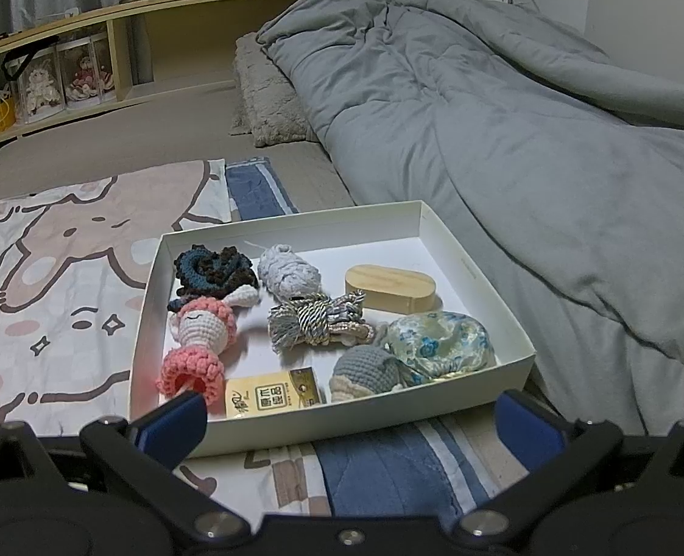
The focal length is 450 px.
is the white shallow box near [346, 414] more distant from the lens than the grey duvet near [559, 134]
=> No.
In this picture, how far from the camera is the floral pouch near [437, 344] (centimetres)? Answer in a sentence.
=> The floral pouch near [437, 344] is at a depth of 36.2 cm.
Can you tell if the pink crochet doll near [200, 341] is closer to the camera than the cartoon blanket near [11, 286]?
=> Yes.
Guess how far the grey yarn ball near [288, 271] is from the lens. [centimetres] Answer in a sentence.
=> The grey yarn ball near [288, 271] is at a depth of 43.9 cm.
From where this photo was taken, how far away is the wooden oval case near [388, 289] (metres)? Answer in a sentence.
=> The range from the camera to the wooden oval case near [388, 289] is 0.438 m.
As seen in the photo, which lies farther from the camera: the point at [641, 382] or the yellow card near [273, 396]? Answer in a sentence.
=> Of the point at [641, 382] and the yellow card near [273, 396], the one sitting further away is the yellow card near [273, 396].
